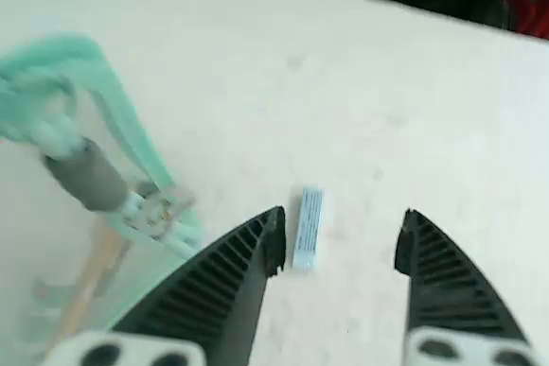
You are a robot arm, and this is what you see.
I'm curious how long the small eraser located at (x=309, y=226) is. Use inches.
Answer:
2.6
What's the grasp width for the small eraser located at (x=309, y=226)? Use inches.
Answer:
0.7
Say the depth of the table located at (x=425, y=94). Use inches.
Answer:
16.1
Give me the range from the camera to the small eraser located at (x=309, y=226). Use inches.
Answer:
13.1
